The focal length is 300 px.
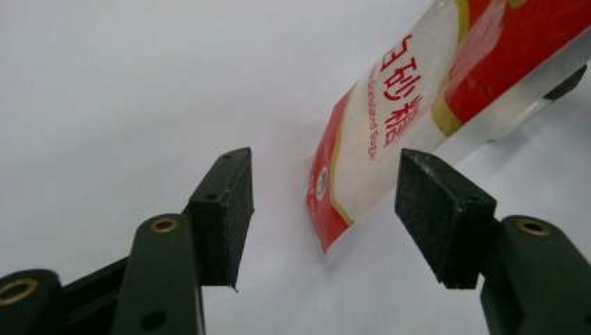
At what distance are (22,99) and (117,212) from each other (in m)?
0.11

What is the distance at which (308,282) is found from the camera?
195mm

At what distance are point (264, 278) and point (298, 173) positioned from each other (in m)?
0.08

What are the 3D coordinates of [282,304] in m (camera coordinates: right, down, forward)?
(-0.008, 0.084, 0.184)

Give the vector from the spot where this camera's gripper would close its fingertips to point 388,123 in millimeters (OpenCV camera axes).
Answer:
(35, -23, 35)

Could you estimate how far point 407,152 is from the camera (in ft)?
0.32

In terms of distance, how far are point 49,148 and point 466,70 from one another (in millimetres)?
237

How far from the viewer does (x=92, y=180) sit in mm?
192

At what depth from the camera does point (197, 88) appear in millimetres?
250

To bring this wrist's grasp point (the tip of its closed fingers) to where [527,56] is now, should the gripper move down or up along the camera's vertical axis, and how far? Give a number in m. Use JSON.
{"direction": "up", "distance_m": 0.029}

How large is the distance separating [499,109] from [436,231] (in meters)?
0.04

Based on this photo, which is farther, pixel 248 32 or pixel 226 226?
pixel 248 32

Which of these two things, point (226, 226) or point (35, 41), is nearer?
point (226, 226)

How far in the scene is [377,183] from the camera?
131mm

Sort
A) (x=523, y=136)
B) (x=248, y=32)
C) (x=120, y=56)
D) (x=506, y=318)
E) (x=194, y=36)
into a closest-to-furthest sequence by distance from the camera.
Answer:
(x=506, y=318) → (x=120, y=56) → (x=194, y=36) → (x=248, y=32) → (x=523, y=136)

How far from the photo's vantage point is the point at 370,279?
0.679ft

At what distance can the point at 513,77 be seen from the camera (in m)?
0.08

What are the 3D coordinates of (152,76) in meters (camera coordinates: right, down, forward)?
(-0.116, -0.074, 0.245)

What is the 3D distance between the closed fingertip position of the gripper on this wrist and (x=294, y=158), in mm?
130

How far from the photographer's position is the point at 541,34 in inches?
2.82

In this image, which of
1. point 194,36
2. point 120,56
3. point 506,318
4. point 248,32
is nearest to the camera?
point 506,318

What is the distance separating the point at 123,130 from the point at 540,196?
37.5 centimetres

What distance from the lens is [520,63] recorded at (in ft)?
0.25

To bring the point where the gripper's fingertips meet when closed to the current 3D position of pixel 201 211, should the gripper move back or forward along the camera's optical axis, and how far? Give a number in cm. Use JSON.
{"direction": "back", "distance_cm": 3.6}

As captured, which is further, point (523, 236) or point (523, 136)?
point (523, 136)

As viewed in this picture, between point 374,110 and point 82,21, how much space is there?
0.26 meters

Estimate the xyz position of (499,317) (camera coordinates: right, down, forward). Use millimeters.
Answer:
(43, 31, 63)
